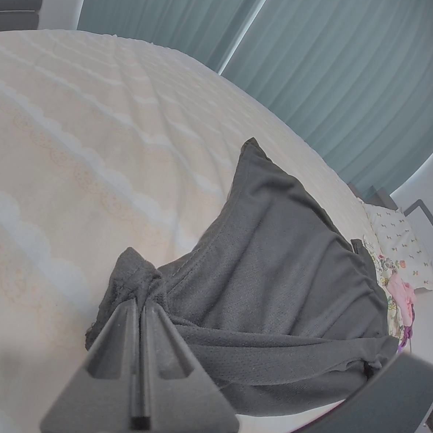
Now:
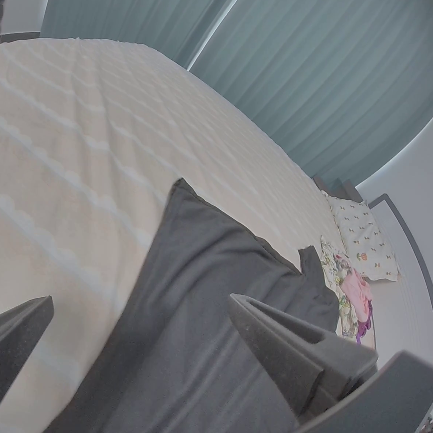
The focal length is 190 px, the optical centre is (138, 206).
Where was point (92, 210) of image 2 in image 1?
[146, 144]
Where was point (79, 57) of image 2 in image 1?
[119, 47]
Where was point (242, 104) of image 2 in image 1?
[273, 109]
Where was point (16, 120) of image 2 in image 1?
[64, 75]
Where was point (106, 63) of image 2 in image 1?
[144, 55]
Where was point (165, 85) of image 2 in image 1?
[201, 78]
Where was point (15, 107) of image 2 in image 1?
[63, 68]
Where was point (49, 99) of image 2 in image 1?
[95, 67]
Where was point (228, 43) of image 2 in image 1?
[257, 48]
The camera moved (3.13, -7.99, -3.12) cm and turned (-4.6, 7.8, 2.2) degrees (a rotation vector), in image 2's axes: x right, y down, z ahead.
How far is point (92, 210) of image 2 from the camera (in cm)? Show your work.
In image 1: (146, 144)
Lens distortion: small
Without the rotation = (146, 144) rotated by (4.6, -7.8, -2.2) degrees = (117, 127)
Disparity in y = 127 - 210 = -83 px
Pixels from centre = 127 - 206 = -79 px
Depth = (focal length * move down - pixels from centre * move ahead) / disparity = (190 * (-7.99) - (-79) * (-3.12)) / (-83) = (-1518.1 - 246.48) / (-83) = -1764.58 / (-83) = 21.3 cm
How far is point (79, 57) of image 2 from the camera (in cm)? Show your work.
In image 1: (119, 47)
Lens distortion: too large to triangulate
Depth ≈ 44.0 cm
